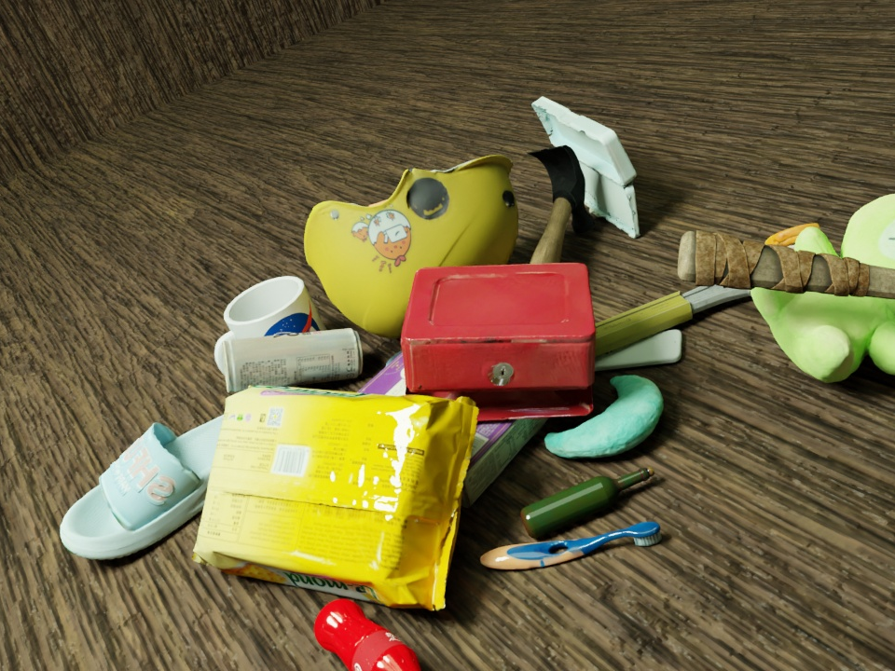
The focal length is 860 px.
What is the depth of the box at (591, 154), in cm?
101.4
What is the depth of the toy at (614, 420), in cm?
70.7
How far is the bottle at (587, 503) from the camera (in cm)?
64.3
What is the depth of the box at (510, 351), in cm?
71.7
